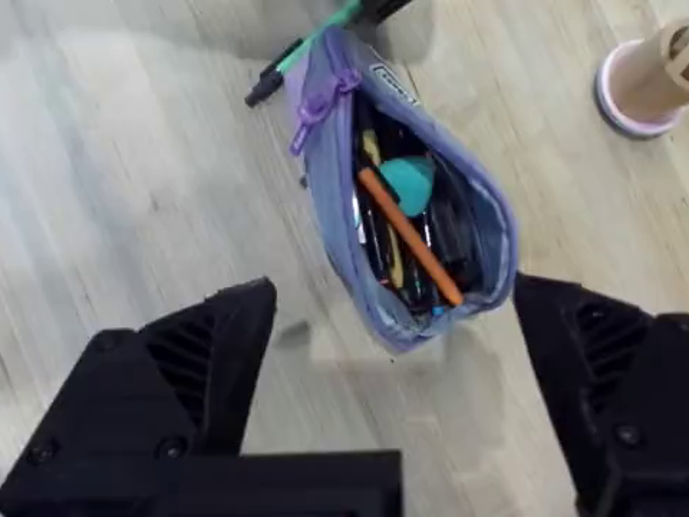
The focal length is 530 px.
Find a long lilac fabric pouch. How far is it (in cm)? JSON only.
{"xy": [343, 71], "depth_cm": 30.0}
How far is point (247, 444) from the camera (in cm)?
36.2
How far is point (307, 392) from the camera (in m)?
0.372
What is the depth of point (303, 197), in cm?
38.6
